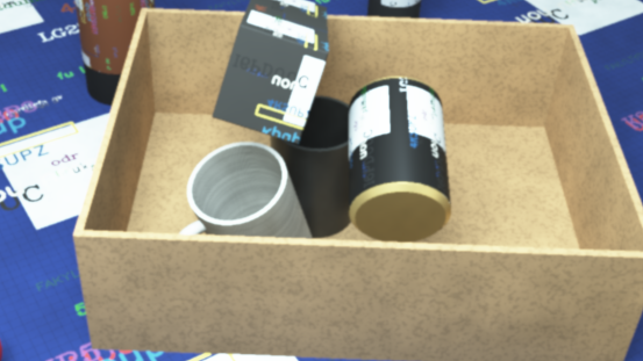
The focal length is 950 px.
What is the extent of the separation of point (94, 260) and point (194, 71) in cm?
29.9

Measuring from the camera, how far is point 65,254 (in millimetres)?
794

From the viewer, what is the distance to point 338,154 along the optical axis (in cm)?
76.2

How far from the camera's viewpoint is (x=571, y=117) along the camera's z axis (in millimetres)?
857

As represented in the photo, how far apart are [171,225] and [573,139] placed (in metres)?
0.363

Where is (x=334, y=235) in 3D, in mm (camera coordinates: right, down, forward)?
(11, 47, 822)

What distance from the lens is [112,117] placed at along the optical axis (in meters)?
0.743

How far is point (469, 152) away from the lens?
91.5 cm

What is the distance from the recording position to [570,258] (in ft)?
2.142

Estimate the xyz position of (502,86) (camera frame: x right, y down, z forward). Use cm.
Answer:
(17.5, -9.1, 91.8)

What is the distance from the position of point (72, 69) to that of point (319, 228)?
0.360m

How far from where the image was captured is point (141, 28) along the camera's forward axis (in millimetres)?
843

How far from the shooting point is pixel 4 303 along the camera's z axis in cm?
75.1

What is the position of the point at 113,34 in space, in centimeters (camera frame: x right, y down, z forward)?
(-19.8, -13.9, 89.5)

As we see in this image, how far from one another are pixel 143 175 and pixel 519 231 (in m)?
0.341

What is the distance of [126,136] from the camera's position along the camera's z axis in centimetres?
79.1

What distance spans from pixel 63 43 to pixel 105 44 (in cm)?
15.3
